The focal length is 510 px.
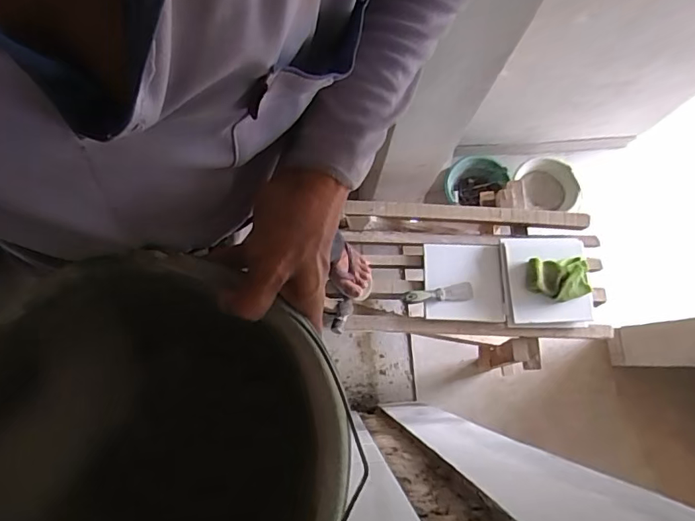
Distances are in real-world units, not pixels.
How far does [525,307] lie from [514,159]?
0.94 meters

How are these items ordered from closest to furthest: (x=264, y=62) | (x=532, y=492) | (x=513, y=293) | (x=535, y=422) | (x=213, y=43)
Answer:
1. (x=213, y=43)
2. (x=264, y=62)
3. (x=532, y=492)
4. (x=513, y=293)
5. (x=535, y=422)

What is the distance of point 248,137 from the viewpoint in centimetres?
30.2

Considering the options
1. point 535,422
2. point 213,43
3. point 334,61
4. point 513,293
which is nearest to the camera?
point 213,43

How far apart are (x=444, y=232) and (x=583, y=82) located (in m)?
0.61

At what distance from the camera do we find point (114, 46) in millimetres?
204

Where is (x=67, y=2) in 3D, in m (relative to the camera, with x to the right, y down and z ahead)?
(-0.106, -0.098, 0.185)

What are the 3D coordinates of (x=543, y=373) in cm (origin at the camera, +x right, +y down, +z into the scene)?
(78.7, 45.7, 210.4)

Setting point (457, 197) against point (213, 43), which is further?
point (457, 197)

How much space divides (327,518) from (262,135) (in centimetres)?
24.0

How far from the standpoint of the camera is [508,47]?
0.89 m

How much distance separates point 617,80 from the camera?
61.62 inches

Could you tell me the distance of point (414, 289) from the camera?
52.31 inches

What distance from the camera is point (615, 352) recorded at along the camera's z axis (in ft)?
6.64

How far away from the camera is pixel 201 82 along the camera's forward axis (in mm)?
227

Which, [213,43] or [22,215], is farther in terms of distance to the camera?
[22,215]

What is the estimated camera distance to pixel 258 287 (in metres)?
0.32

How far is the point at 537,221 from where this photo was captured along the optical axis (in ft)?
4.45

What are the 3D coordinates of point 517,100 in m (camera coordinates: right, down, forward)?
(0.495, -0.469, 1.524)

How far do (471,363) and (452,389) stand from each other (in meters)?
0.17

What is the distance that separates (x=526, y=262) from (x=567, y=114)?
676 millimetres

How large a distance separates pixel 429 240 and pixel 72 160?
1205mm

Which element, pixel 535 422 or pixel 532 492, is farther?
pixel 535 422
